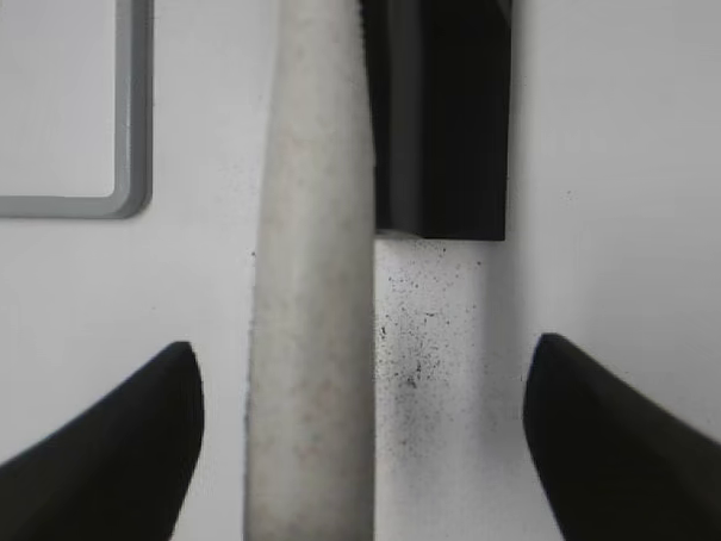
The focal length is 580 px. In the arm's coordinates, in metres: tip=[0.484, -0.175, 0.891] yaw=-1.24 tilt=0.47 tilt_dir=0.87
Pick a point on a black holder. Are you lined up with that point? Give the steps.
Black holder: at (442, 119)
Where the gripper would land: (366, 386)
Offset right in the image ≈ 0.006 m
Offset up in the image ≈ 0.075 m
Image right, in the arm's axes = (cos(yaw), sin(yaw)) = (cos(-1.24), sin(-1.24)) = (0.325, -0.946)
Image up, in the arm's axes = (-sin(yaw), cos(yaw)) = (0.946, 0.325)
Move = offset right · image right + offset up · image up = 0.006 · (0.325, -0.946) + 0.075 · (0.946, 0.325) = (0.073, 0.019) m
New position = tip + move = (0.484, -0.175) + (0.073, 0.019) = (0.557, -0.156) m
Distance to move = √(0.073² + 0.019²) = 0.075 m
Lined up (within 0.02 m)? 0.075 ≥ 0.02, so no
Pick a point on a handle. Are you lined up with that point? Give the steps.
Handle: at (312, 297)
Where the gripper would land: (366, 386)
Offset right in the image ≈ 0.002 m
Offset up in the image ≈ 0.021 m
Image right, in the arm's axes = (cos(yaw), sin(yaw)) = (cos(-1.24), sin(-1.24)) = (0.325, -0.946)
Image up, in the arm's axes = (-sin(yaw), cos(yaw)) = (0.946, 0.325)
Move = offset right · image right + offset up · image up = 0.002 · (0.325, -0.946) + 0.021 · (0.946, 0.325) = (0.021, 0.005) m
New position = tip + move = (0.484, -0.175) + (0.021, 0.005) = (0.505, -0.170) m
Distance to move = √(0.021² + 0.005²) = 0.022 m
Lined up (within 0.02 m)? 0.022 ≥ 0.02, so no
